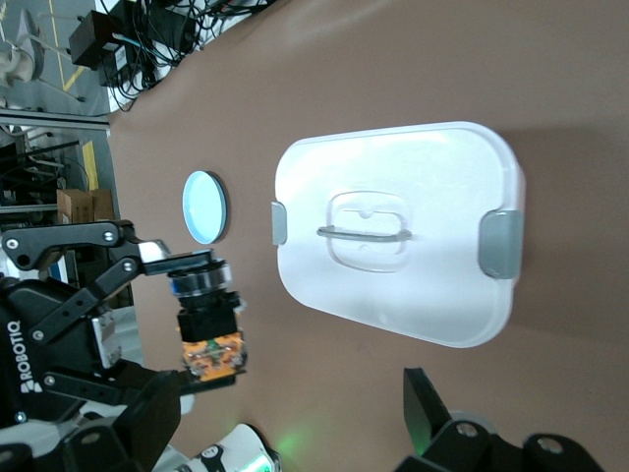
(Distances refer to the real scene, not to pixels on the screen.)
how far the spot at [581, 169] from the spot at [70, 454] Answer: 518 millimeters
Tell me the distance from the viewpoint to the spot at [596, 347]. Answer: 445 millimeters
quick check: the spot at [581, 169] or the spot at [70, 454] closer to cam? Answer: the spot at [70, 454]
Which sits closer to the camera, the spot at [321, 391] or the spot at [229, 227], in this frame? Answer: the spot at [321, 391]
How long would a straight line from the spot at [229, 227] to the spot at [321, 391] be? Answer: 427 millimeters
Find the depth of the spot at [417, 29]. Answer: 544 millimeters
